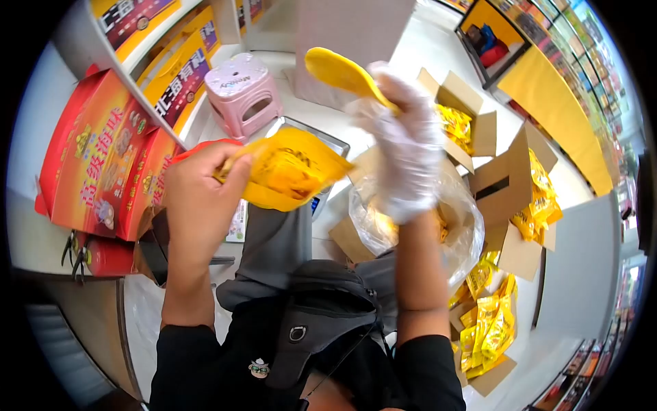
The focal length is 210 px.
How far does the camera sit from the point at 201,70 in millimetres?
695

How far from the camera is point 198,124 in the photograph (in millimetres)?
818

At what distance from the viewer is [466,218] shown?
0.752 metres

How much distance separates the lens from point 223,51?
877 millimetres

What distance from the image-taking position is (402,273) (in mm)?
271

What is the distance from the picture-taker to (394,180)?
0.191 m

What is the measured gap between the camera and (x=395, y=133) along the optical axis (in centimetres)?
16.6

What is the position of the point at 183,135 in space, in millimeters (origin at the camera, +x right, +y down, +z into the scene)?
(-640, -289, 722)

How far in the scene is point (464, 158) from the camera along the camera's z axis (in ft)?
2.539

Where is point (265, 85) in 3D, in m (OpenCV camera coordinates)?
(-0.252, -0.449, 0.702)

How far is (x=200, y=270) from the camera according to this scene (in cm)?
16.9

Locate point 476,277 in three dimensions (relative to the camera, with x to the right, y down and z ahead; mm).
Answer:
(721, 373, 812)
